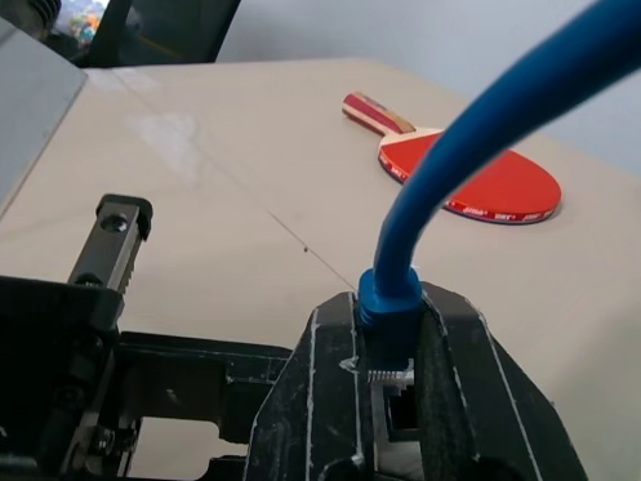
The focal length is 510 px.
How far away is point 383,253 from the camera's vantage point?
0.073 metres

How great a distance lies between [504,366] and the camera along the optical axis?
0.069 metres

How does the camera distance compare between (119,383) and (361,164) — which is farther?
(361,164)

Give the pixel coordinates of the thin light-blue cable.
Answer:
[445,186]

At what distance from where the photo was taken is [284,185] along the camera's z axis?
374mm

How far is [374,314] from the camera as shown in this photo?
8.0cm

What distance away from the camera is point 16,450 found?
81 mm

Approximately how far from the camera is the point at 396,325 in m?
0.082

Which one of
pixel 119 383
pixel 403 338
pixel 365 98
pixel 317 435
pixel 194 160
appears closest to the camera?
pixel 317 435

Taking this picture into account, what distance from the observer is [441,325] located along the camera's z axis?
75 millimetres

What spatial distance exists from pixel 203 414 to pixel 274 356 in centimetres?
2.3

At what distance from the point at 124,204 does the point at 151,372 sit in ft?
0.154

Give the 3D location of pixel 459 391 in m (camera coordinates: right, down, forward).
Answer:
(0.018, 0.019, 0.064)

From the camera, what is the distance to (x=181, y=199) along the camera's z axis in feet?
1.112

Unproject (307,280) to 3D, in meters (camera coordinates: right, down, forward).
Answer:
(-0.007, 0.022, 0.282)

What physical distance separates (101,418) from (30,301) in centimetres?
3.2

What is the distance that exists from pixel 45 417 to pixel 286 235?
9.28 inches

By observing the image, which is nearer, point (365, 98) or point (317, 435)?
point (317, 435)
